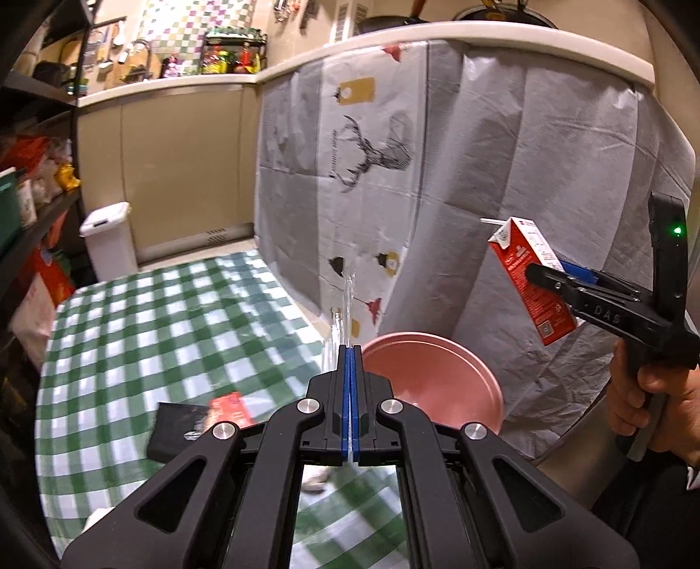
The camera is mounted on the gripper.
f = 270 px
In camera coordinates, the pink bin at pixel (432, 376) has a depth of 483 mm.
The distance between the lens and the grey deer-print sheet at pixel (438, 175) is 411 mm.
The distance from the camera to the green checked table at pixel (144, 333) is 321 mm.
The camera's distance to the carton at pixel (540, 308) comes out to 195 mm.
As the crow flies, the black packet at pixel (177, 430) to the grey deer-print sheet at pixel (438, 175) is 509 mm.
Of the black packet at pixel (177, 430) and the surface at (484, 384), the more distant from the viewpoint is the surface at (484, 384).
